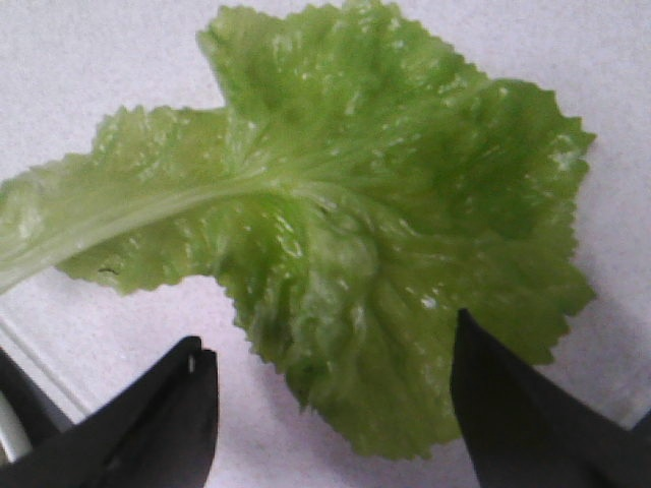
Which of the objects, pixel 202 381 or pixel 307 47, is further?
pixel 307 47

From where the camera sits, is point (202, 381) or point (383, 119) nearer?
point (202, 381)

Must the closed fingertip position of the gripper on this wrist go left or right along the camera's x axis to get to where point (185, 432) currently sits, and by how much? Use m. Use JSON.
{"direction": "left", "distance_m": 0.029}

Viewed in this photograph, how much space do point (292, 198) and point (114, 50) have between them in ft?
0.259

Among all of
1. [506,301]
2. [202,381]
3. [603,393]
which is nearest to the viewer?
[202,381]

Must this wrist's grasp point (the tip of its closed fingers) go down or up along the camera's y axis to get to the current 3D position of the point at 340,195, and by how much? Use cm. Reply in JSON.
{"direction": "up", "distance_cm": 4.2}

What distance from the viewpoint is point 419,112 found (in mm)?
138

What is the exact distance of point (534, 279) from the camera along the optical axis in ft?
0.428

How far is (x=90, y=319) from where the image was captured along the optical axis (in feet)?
0.513

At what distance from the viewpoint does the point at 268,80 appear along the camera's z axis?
144mm

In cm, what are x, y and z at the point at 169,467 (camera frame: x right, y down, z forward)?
(-2.7, 4.1, 8.8)

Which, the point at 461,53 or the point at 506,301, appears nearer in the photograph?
the point at 506,301

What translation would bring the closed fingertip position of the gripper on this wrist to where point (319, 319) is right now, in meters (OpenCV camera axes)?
(-0.004, -0.010, 0.012)

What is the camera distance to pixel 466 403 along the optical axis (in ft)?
0.347

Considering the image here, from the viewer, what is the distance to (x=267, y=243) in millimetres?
143

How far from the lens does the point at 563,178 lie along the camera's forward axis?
132 mm

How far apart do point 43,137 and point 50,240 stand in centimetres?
4.5

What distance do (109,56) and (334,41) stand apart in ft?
0.236

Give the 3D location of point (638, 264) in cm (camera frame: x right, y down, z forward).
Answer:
(9.4, 1.0, 15.0)

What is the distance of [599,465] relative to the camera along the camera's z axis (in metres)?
0.063

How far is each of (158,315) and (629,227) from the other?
0.145 meters

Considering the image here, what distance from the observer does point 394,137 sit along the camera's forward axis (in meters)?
0.138

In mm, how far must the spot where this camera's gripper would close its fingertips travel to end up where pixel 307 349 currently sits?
13

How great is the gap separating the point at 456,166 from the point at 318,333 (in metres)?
0.057

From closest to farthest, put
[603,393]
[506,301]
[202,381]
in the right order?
[202,381]
[506,301]
[603,393]

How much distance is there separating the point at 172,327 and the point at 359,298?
63 mm

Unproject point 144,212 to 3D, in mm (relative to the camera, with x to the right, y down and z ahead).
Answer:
(-48, -5, 135)
